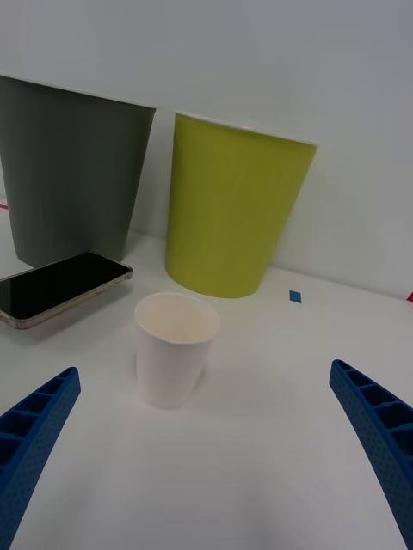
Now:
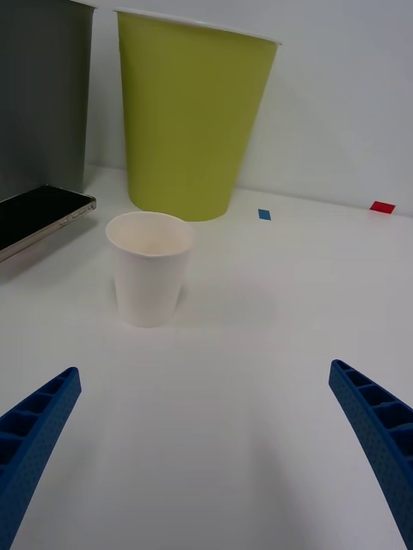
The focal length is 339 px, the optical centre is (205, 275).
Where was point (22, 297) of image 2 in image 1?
[49, 361]
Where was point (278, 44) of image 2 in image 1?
[317, 146]
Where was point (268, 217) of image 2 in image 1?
[299, 300]
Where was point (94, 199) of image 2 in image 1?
[131, 270]
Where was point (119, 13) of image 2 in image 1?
[177, 114]
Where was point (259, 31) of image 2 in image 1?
[302, 131]
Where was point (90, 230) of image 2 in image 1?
[124, 298]
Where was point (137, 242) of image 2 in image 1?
[164, 321]
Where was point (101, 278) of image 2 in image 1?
[125, 349]
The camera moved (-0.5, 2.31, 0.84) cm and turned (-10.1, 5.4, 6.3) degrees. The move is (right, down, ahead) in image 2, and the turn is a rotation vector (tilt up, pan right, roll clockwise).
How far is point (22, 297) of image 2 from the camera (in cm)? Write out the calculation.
Match in image 1: (49, 361)
Lens distortion: small
Without the rotation = (49, 361) rotated by (10.1, -5.4, -6.3) degrees = (22, 321)
Parallax in y = 321 − 297 = 24 px
Pixels from centre = 321 − 275 = 46 px
Depth = (focal length × move down − pixels from centre × move ahead) ÷ parallax = (339 × 2.31 − 46 × 0.84) ÷ 24 = (783.09 − 38.64) ÷ 24 = 744.45 ÷ 24 = 31.0 cm
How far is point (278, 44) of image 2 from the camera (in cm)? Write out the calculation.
Match in image 1: (317, 146)
Lens distortion: too large to triangulate
Estimated depth ≈ 38.3 cm
